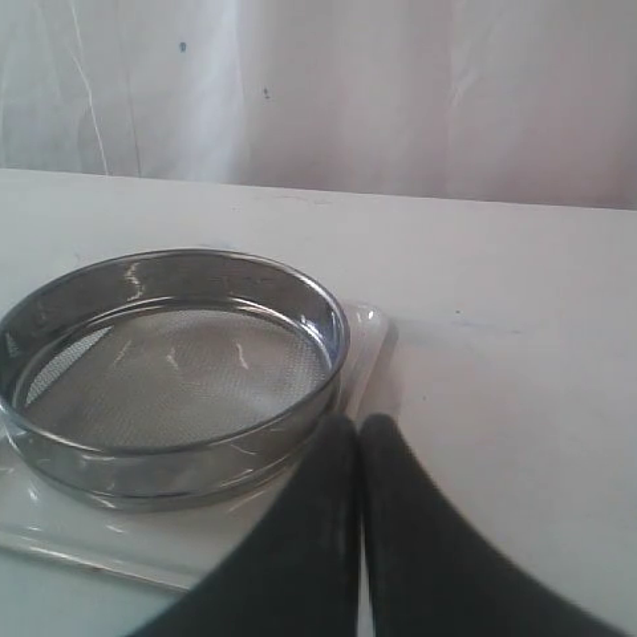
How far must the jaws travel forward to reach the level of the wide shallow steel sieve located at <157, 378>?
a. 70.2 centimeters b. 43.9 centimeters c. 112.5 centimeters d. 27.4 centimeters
d
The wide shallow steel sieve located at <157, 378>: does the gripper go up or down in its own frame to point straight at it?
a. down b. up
a
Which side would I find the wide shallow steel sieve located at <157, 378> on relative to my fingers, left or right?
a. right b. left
b
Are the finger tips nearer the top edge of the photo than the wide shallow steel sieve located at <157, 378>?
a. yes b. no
b
